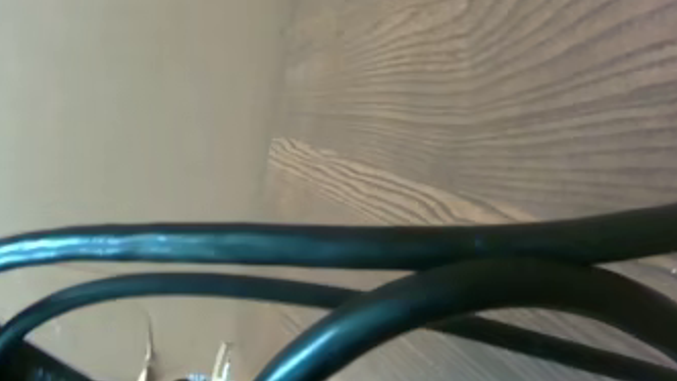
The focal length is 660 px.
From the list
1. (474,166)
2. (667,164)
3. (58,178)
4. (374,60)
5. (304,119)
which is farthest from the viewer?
(58,178)

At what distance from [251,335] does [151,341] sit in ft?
0.56

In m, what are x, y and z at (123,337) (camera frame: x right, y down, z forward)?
(-0.292, 0.199, 0.871)

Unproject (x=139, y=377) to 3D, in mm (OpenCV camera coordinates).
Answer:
(-274, 258, 886)

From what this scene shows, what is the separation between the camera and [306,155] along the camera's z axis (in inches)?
28.09

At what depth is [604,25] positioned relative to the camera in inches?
12.15

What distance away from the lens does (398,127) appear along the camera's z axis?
1.636ft

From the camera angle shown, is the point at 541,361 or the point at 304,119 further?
the point at 304,119

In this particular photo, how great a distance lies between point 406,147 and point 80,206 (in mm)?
520

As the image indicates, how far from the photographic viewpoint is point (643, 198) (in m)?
0.27

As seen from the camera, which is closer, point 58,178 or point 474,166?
point 474,166

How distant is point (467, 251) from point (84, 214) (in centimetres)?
83.0

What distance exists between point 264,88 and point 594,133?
0.64m

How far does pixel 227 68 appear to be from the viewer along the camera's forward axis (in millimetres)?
876

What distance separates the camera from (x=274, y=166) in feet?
2.78

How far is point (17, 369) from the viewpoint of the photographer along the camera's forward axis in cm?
11.5

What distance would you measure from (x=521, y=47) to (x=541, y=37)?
0.02 m

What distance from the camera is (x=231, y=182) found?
2.930ft

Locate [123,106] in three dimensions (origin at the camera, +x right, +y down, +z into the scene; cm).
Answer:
(-28.1, -10.9, 83.4)

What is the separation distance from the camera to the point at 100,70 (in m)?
0.82

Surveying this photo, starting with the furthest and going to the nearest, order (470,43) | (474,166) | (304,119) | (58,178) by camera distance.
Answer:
(58,178), (304,119), (470,43), (474,166)

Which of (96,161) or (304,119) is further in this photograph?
(96,161)

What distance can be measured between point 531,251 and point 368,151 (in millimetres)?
473
